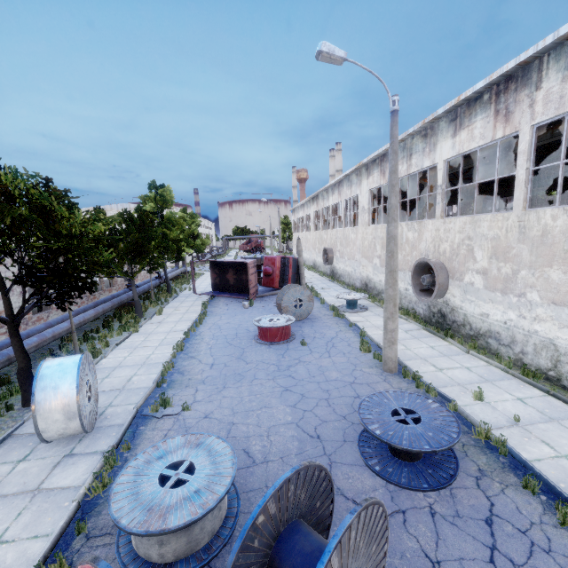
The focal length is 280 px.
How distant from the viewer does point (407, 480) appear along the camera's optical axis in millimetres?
5629

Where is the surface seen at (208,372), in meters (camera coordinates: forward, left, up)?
(10.69, 2.86, -3.32)

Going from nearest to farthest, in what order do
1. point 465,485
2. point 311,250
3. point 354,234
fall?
1. point 465,485
2. point 354,234
3. point 311,250

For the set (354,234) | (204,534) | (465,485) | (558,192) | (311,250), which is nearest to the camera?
(204,534)

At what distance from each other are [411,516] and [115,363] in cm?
1156

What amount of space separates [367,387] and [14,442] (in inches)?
387

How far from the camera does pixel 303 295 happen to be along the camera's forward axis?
53.8 ft

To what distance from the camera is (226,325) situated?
1639 cm

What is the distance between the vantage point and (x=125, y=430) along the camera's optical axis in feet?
24.5

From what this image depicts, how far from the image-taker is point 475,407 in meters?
7.81

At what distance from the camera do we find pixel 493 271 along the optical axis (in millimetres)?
10711

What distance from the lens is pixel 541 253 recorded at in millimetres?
8922

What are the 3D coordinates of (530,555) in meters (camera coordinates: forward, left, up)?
(4.30, -3.73, -4.10)

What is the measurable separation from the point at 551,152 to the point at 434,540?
65.8 ft

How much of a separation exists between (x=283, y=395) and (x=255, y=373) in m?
1.87

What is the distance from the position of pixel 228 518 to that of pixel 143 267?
16471 millimetres

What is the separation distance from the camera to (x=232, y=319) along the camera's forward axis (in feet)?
57.8

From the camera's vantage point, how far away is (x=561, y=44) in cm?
802

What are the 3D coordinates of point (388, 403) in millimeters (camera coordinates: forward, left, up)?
(6777, -2489, -2849)

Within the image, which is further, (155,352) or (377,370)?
(155,352)

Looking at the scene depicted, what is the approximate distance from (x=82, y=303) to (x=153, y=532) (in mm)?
20858

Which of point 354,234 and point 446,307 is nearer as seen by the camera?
point 446,307

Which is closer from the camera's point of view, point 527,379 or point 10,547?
point 10,547
